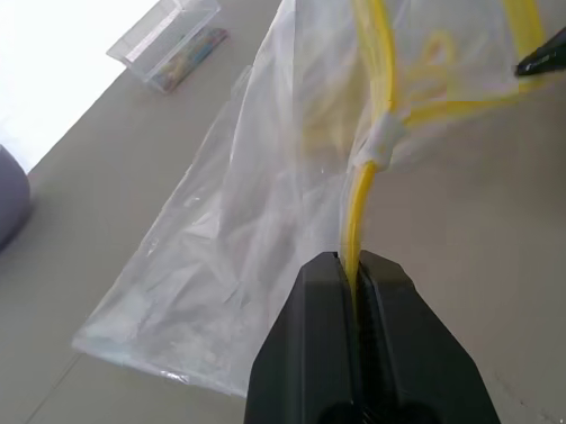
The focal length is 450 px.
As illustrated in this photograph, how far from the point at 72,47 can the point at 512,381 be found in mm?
871

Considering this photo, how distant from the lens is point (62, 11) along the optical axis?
75.6 centimetres

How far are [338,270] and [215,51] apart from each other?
0.43 meters

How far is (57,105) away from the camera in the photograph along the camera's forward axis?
820 mm

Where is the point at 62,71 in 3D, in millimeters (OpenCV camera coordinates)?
(-390, -249, 805)

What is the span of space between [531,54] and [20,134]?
86.7cm

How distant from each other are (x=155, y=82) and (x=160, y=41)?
0.04 meters

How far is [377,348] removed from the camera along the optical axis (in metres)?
0.07

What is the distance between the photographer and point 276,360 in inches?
2.57

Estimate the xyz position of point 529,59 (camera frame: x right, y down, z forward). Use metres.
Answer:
(0.080, -0.050, 0.142)

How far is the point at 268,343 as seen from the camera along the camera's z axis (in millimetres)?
69

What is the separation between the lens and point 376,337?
0.07 m

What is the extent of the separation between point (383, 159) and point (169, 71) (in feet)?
1.40

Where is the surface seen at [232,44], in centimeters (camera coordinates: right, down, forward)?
(-5.0, -16.7, 45.0)

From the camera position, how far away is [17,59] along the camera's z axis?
2.505 feet

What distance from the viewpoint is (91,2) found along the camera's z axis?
0.78m

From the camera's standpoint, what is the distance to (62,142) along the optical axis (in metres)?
0.64

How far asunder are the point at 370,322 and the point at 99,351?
8.86 inches
